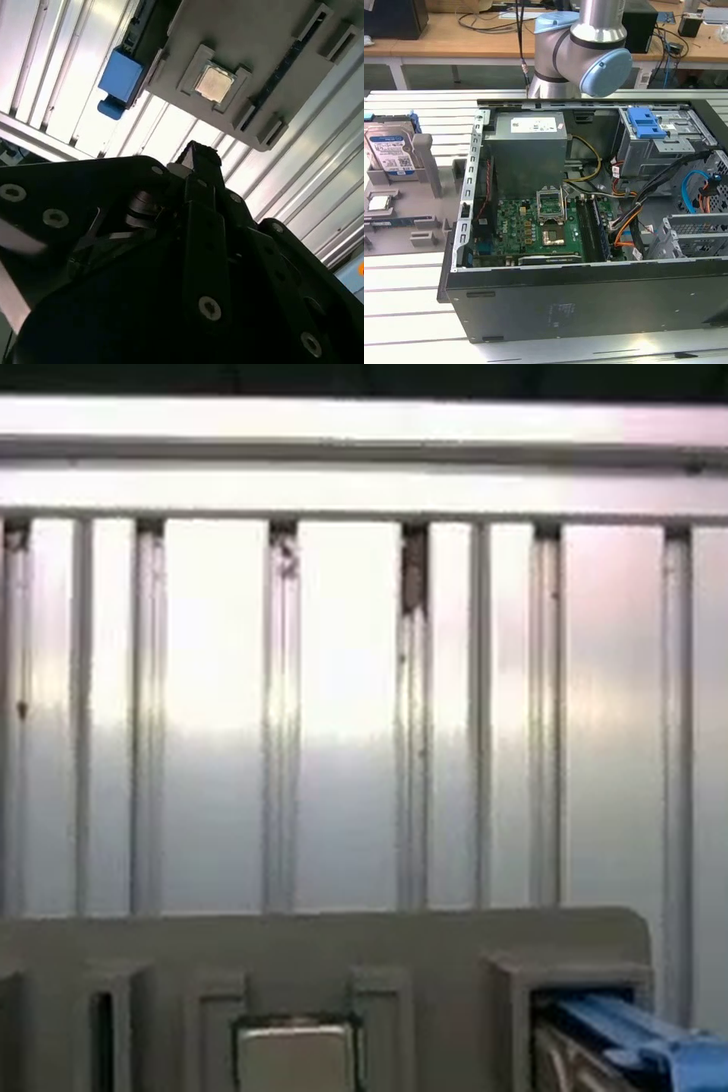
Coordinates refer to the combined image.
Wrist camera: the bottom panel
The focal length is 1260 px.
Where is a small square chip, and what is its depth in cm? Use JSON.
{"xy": [296, 1077], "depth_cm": 35.2}
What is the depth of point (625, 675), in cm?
38.0
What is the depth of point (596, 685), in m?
0.379
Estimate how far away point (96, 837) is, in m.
0.373
